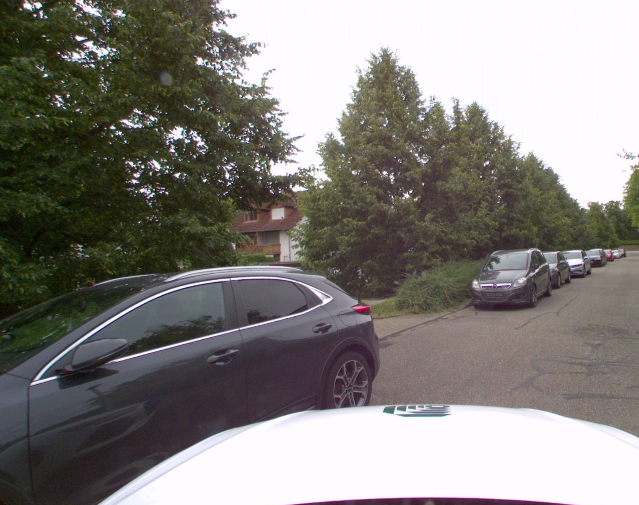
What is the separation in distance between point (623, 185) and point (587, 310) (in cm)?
5162

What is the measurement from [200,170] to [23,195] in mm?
2091

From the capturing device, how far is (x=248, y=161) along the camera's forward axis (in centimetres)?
858

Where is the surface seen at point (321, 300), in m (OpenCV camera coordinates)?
(0.05, 0.43, 3.80)

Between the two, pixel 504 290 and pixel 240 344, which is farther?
pixel 504 290

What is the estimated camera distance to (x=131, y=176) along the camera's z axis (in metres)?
8.99

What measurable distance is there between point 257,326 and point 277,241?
45374 millimetres

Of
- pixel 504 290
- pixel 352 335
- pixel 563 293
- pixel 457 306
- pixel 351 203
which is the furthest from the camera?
pixel 351 203

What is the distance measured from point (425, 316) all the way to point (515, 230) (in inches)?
533

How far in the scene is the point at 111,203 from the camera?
7.28 m

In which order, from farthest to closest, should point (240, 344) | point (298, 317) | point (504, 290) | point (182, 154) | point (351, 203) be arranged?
point (351, 203)
point (504, 290)
point (182, 154)
point (298, 317)
point (240, 344)

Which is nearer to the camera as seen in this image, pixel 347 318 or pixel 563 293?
pixel 347 318

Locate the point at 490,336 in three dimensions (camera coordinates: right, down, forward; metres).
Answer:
(3.08, 1.50, 6.86)

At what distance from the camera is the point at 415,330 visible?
8401mm

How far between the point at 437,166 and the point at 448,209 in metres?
1.65

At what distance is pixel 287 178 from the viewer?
8418mm

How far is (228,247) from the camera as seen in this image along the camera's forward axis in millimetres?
9485

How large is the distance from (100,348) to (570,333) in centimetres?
697

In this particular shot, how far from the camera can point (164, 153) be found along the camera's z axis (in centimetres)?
696

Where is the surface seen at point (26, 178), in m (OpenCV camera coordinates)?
(-3.74, -0.96, 6.41)

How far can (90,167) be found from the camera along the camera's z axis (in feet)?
22.6

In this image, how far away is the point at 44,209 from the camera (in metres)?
6.01
